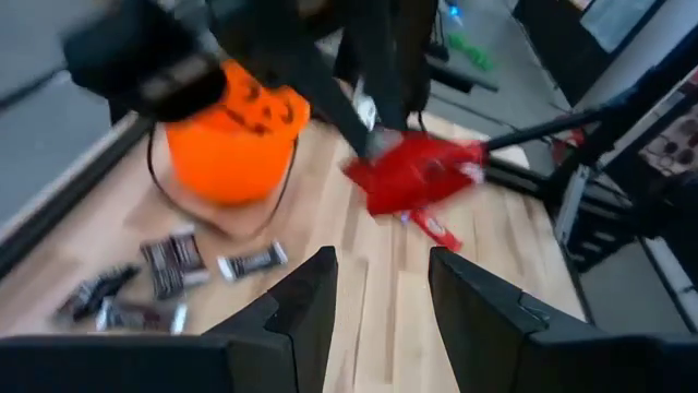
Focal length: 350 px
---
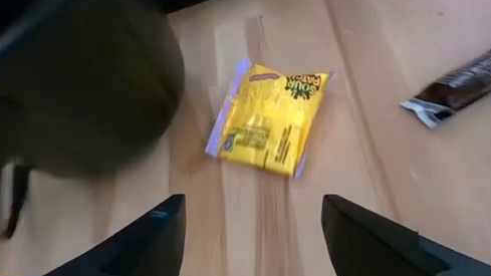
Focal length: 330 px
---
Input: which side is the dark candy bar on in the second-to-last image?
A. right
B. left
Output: B.
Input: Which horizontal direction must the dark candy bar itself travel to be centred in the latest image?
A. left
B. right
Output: A.
